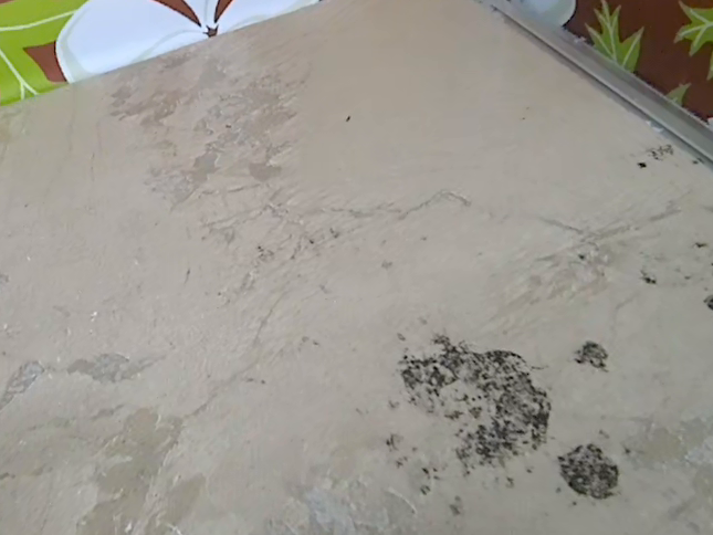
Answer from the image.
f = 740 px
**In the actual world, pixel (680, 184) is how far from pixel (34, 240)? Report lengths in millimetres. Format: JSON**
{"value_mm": 315}

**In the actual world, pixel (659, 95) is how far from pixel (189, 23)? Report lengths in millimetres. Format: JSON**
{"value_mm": 319}

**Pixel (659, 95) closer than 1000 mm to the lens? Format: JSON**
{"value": true}

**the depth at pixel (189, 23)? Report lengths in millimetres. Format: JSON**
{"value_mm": 546}

